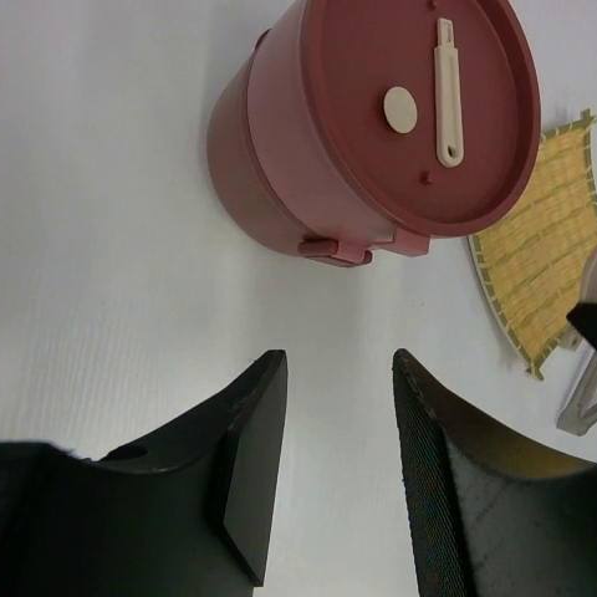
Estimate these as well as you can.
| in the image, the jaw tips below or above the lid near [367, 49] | below |
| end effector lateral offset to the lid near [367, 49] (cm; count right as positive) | +1.3 |
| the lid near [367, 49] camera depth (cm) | 21.7 |
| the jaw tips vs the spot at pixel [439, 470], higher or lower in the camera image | higher |
